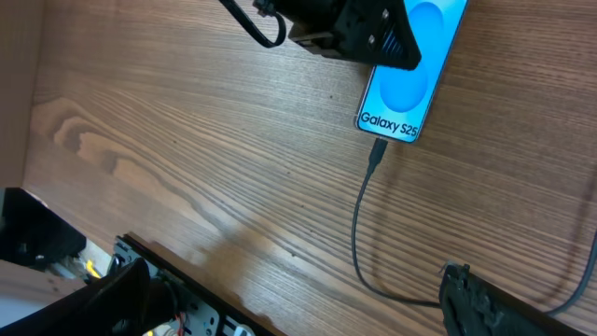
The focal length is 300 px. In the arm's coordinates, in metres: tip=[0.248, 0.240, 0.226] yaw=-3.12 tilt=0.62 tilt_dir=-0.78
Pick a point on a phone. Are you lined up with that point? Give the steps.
Phone: at (401, 89)
Spot straight below the gripper: (400, 202)
Gap right in the picture ≈ 0.002 m
Gap up in the picture ≈ 0.111 m
Picture right, in the arm's axes = (cos(yaw), sin(yaw)) = (cos(-3.12), sin(-3.12)) = (-1.000, -0.022)
Picture up, in the arm's axes = (-sin(yaw), cos(yaw)) = (0.022, -1.000)
Move = gap right × picture right + gap up × picture up = 0.002 × (-1.000, -0.022) + 0.111 × (0.022, -1.000) = (0.000, -0.111) m
Target = tip + move = (0.248, 0.240) + (0.000, -0.111) = (0.248, 0.129) m
Length of the move = √(0.000² + (-0.111)²) = 0.111 m
Lined up (within 0.02 m)? 0.111 ≥ 0.02, so no
